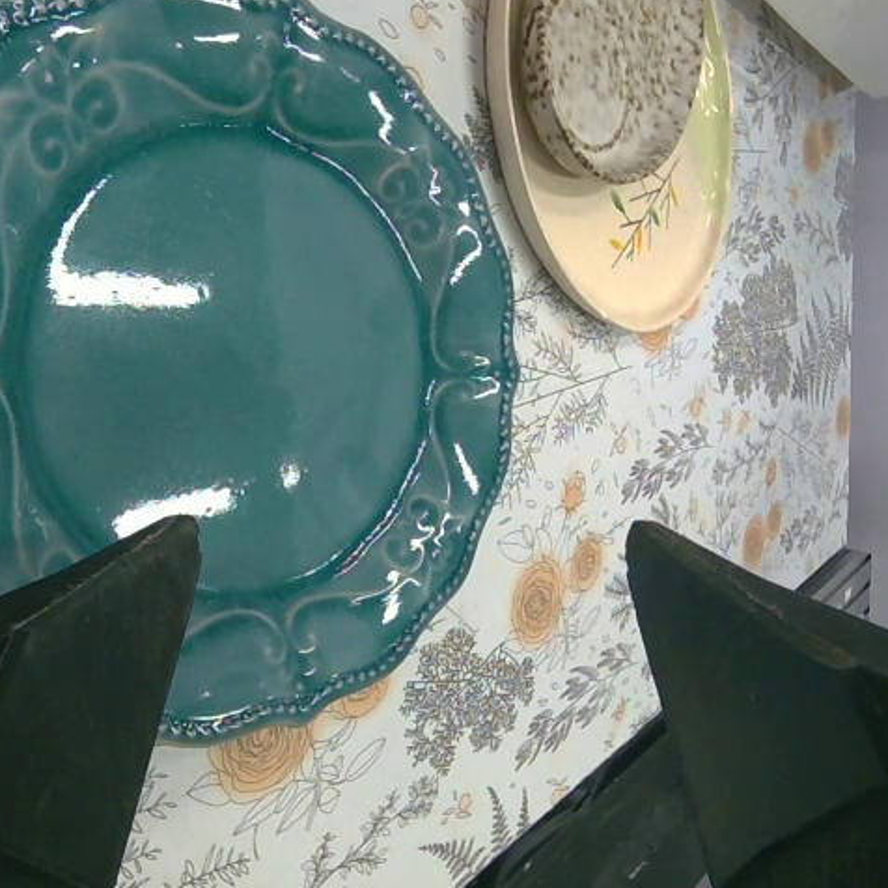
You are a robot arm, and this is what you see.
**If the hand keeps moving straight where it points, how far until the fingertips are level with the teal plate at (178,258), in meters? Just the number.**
0.081

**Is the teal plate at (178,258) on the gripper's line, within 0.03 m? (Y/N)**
N

